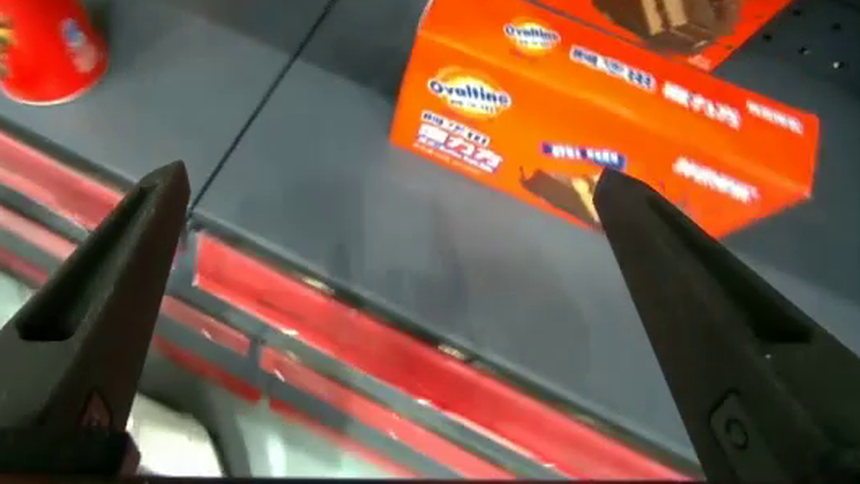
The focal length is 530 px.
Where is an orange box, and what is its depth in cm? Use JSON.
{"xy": [542, 103], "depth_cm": 24.2}
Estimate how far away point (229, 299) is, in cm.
31.3
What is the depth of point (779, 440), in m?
0.069
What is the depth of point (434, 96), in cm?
27.4
